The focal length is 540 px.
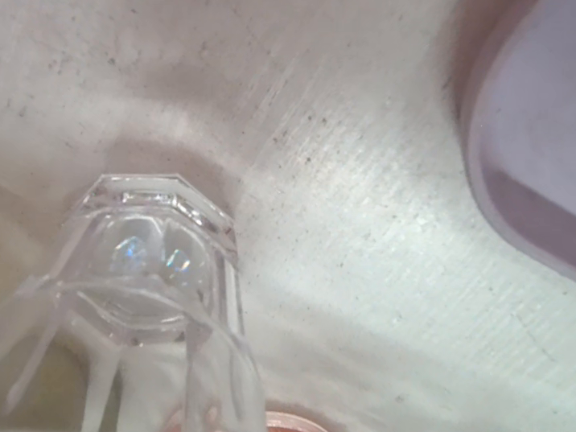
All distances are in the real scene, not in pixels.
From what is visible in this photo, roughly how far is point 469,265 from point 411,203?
2.5 cm

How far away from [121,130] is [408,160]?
6.6 cm

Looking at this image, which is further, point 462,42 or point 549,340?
point 549,340

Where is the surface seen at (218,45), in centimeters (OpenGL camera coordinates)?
(-1.5, 3.3, -11.0)

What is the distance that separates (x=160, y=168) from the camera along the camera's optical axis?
0.126 meters

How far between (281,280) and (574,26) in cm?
8.6

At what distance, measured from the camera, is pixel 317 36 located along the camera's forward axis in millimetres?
109

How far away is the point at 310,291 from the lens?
0.149m

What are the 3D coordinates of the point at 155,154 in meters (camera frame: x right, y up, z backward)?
(-0.031, 0.014, -0.124)

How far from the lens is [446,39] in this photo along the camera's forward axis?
110 mm

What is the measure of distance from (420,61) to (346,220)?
4.1 centimetres

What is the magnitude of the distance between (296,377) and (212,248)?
2.08 inches

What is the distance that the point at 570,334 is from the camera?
0.159m

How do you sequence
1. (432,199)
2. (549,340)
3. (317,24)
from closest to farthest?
(317,24), (432,199), (549,340)

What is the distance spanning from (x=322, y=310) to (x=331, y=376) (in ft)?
0.083

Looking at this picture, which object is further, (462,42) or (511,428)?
(511,428)

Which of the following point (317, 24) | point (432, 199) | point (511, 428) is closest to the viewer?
point (317, 24)

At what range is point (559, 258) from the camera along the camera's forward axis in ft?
0.409

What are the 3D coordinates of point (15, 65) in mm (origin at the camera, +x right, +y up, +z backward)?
(-59, 30, -111)

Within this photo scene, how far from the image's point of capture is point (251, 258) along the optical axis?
0.142 metres

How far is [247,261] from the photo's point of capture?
14.2cm

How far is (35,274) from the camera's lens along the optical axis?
0.136 metres

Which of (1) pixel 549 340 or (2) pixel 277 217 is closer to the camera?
(2) pixel 277 217
